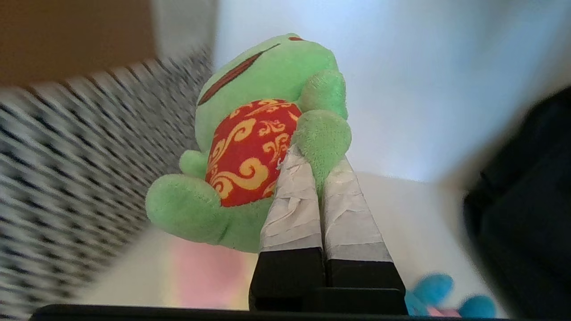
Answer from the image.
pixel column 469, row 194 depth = 59 centimetres
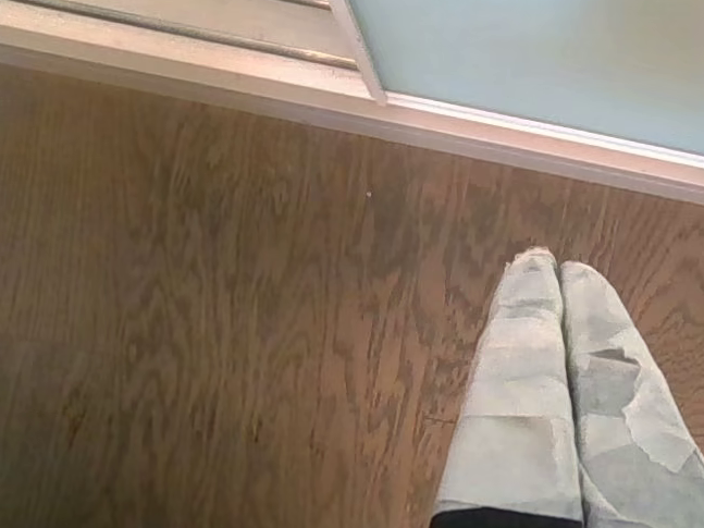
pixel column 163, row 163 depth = 61 centimetres
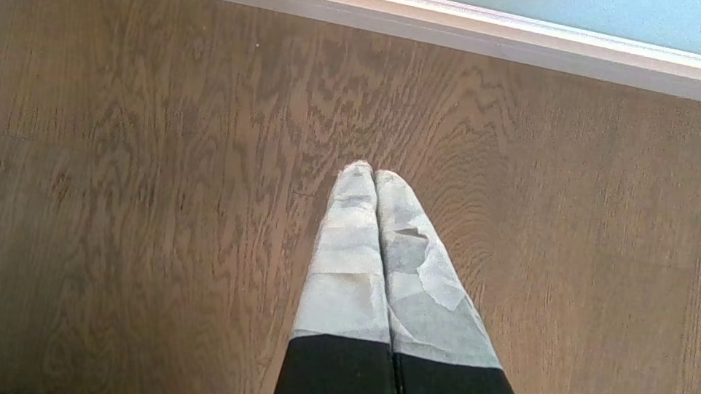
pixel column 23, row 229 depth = 54 centimetres
